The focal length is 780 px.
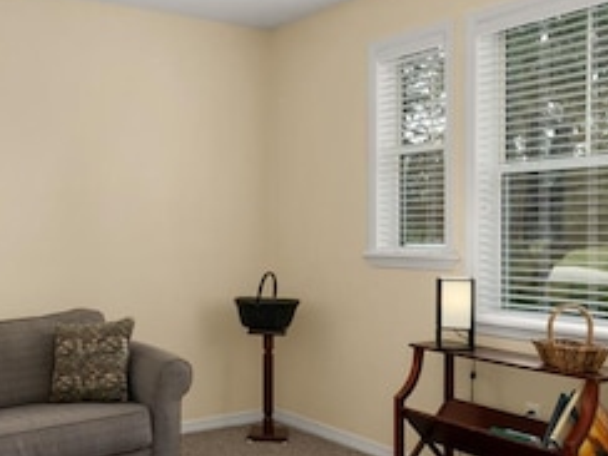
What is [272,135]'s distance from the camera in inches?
215

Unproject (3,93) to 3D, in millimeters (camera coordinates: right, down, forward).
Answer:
(-1709, -765, 4223)

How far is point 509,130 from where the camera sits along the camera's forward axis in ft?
13.4

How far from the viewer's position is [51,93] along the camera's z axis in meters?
4.41

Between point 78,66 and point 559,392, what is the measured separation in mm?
3107

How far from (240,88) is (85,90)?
45.8 inches

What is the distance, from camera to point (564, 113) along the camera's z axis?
383cm

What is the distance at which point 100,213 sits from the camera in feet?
15.2

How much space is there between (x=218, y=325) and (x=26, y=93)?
1.97m

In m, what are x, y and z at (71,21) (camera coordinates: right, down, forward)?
(-1.40, -1.24, 4.50)

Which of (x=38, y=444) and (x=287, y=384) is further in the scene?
(x=287, y=384)

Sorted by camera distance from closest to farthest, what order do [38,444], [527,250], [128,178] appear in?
[38,444], [527,250], [128,178]

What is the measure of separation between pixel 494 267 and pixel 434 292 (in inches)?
13.6

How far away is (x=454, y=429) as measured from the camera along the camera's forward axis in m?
3.73

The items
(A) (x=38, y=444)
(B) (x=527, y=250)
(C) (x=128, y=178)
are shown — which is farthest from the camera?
(C) (x=128, y=178)

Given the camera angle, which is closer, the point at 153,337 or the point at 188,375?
the point at 188,375

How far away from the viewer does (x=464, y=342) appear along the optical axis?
3959 millimetres

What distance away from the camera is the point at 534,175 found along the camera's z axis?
3.98 meters

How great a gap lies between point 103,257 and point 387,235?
1.70 meters

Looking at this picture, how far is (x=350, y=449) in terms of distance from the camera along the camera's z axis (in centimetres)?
477

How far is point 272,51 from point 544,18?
2.10 m

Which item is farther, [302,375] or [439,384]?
[302,375]

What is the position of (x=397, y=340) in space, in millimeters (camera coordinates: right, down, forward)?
(493, 626, 4535)
